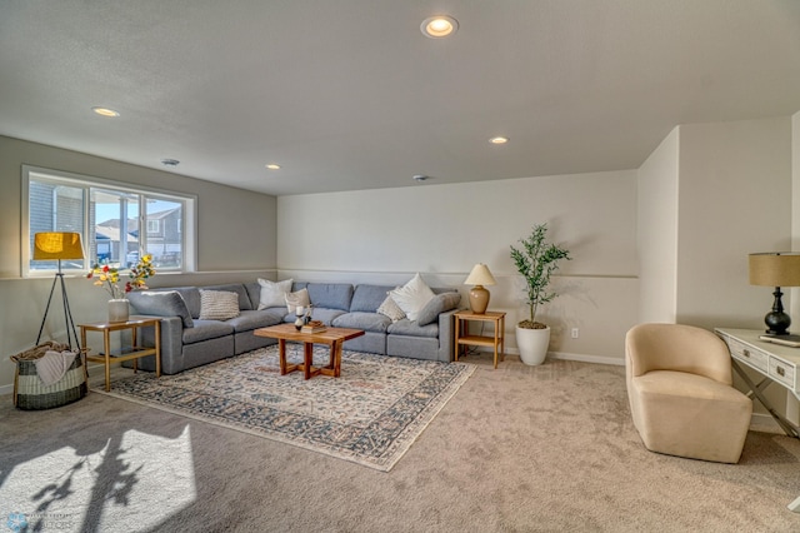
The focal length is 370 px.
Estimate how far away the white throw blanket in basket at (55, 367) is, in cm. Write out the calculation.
Edge pixels: (33, 361), (73, 361)
Real size ≈ 34.1 cm
Apparent size = 73 − 33 = 40 px
Distance from the camera = focal length × real size ÷ apparent size = 370 × 34.1 ÷ 40 = 315.4 cm
